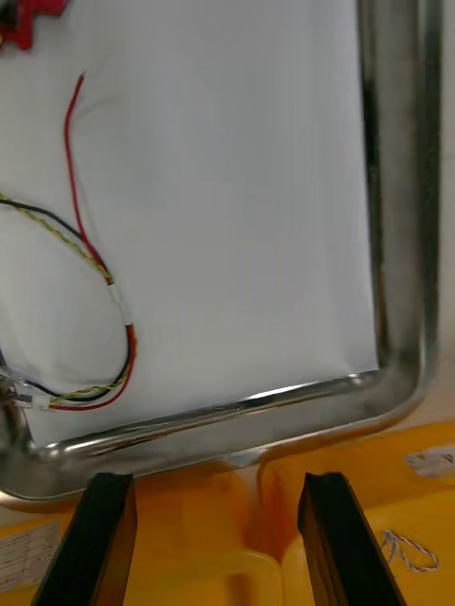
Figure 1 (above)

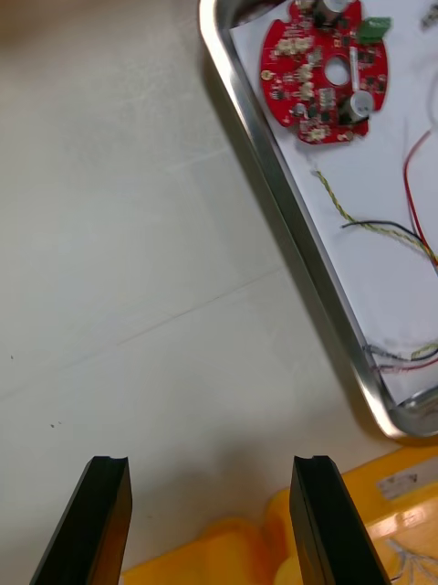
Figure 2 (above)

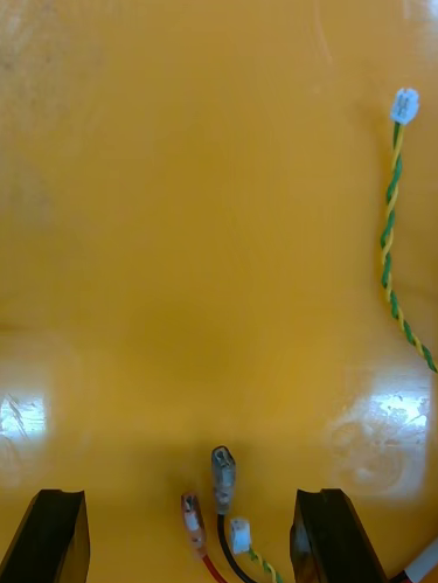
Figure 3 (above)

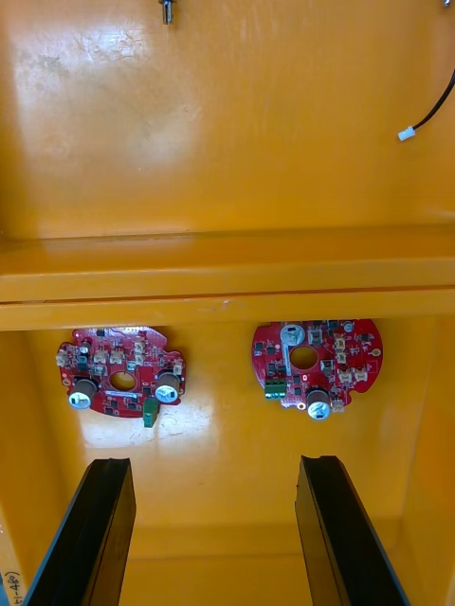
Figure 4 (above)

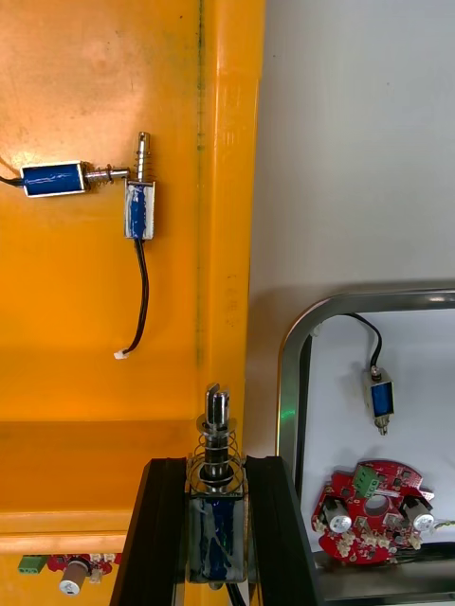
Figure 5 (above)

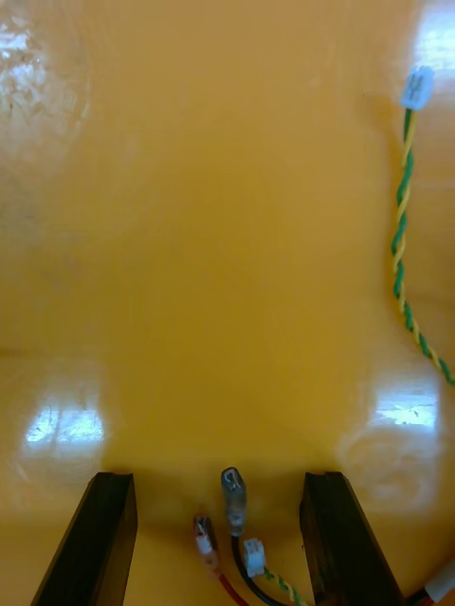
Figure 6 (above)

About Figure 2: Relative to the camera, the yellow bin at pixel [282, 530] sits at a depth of 27.3 centimeters.
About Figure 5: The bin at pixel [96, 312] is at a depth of 22.3 centimeters.
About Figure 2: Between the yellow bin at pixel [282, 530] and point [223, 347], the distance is 14.8 centimeters.
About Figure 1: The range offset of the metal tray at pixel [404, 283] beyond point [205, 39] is 3.2 centimeters.
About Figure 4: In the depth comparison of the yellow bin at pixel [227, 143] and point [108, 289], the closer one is point [108, 289].
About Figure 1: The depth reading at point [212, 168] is 18.7 centimeters.
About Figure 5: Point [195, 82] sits 18.5 centimeters from the camera.
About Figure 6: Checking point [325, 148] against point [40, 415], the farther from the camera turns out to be point [40, 415].
